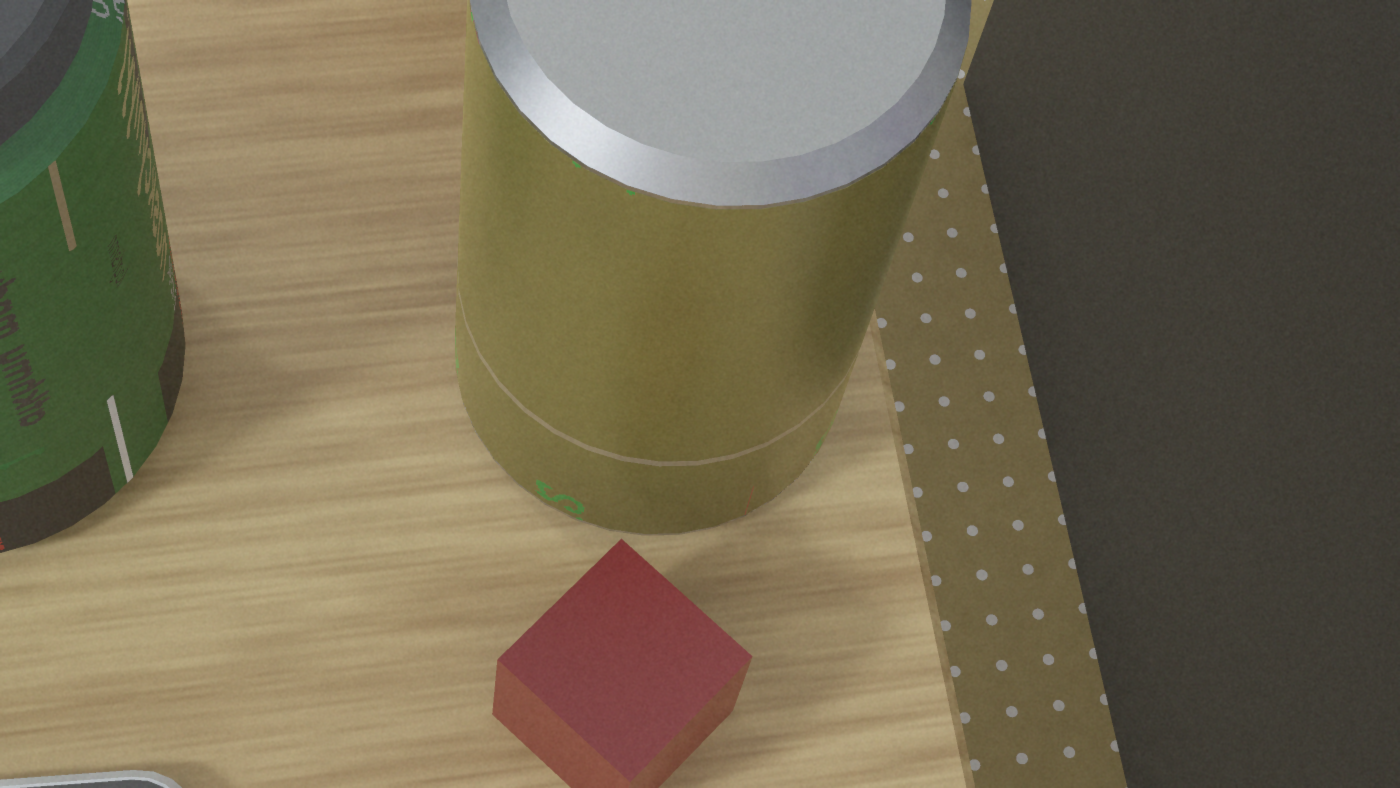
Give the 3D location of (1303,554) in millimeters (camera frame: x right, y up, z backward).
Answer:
(247, -66, -1088)

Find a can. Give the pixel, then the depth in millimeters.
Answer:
(682,236), 341 millimeters

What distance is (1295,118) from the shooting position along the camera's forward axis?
1047mm

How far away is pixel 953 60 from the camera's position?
1.129ft

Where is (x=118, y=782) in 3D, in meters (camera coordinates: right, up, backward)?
(-0.089, -0.059, -0.407)

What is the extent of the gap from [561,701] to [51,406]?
8.7 centimetres

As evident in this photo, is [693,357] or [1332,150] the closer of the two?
[693,357]

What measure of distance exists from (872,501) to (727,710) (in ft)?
0.154

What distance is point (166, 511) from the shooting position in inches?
17.10

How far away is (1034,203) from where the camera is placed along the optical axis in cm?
141.0

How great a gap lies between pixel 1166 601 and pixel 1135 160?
0.690 feet

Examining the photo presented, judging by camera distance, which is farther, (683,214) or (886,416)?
(886,416)

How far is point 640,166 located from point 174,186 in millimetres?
152

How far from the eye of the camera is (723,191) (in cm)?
33.3

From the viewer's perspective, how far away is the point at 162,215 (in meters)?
0.399

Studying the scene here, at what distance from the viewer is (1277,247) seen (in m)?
1.080

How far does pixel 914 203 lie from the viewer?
4.885 ft

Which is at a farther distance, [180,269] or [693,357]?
[180,269]
